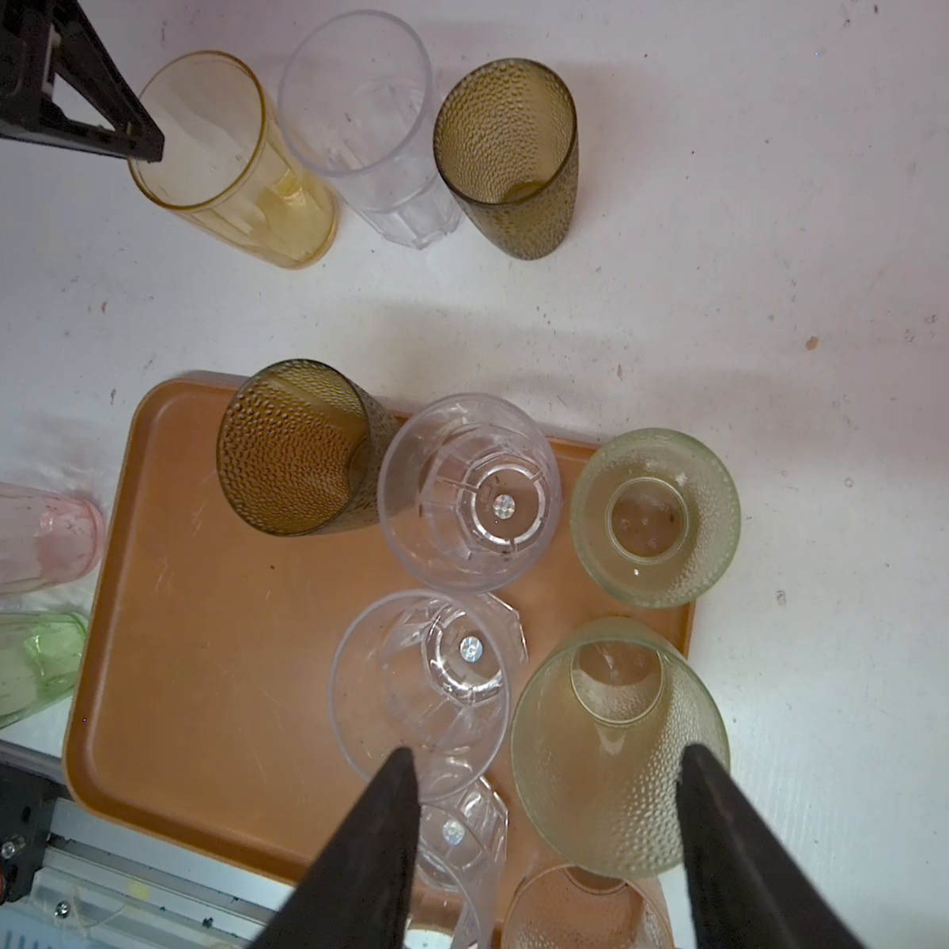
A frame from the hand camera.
- How far are the tips of the gripper jaws from the tray at pixel column 203, row 756 (inches)?
- Approximately 13.7 inches
